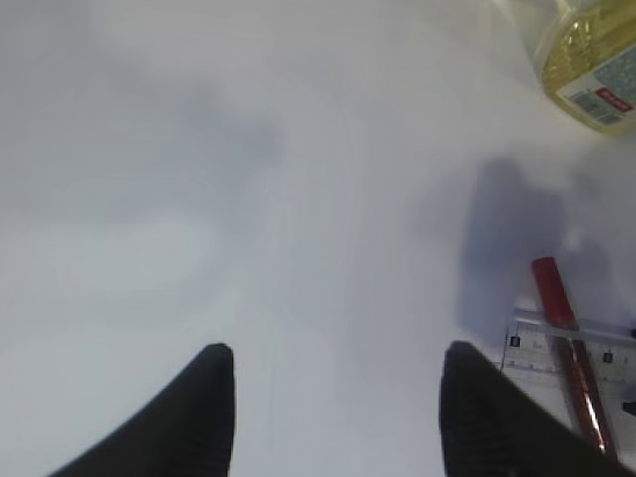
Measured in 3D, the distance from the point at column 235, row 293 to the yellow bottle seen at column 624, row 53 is 20.5 cm.
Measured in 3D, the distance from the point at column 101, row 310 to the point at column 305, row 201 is 11.1 cm.
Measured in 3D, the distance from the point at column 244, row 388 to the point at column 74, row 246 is 10.5 cm.
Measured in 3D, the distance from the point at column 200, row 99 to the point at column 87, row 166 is 6.3 cm.
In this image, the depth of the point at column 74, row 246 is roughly 27.5 cm.
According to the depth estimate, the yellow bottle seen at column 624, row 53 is 24.0 cm from the camera.
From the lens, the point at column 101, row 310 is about 27.5 cm away.
